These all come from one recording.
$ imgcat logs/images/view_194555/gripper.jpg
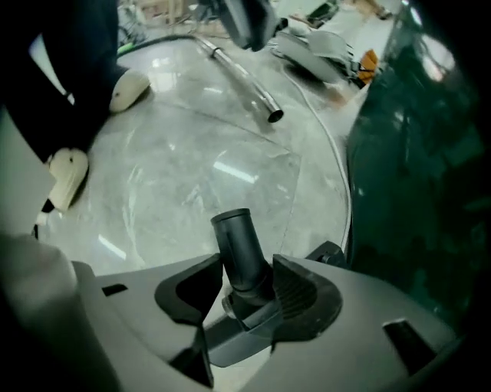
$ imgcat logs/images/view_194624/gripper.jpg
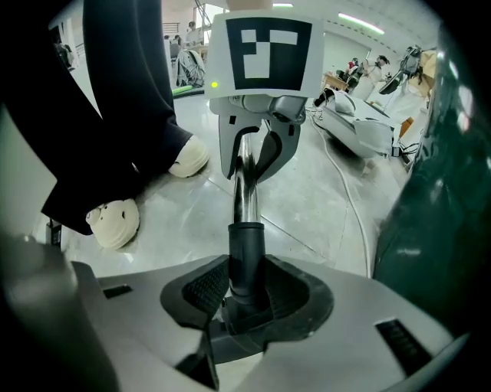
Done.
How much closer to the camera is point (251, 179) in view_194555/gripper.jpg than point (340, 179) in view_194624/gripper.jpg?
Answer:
14.6 cm
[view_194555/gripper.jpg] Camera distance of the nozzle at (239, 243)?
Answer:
~10.3 cm
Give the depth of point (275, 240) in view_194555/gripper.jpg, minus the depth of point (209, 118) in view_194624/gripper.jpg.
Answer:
-28.3 cm
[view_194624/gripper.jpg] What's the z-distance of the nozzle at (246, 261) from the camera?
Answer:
~10.1 cm
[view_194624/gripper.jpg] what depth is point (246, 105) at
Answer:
~9.3 cm
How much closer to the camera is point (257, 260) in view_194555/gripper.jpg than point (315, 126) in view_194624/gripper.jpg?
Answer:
41.9 cm
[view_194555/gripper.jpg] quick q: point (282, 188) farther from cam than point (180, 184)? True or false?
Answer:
true
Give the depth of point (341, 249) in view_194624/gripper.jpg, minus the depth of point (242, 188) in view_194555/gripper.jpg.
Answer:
3.6 cm
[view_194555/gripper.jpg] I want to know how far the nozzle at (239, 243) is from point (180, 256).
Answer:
~8.2 cm
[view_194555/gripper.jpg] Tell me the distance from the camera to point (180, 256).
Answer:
~12.1 cm
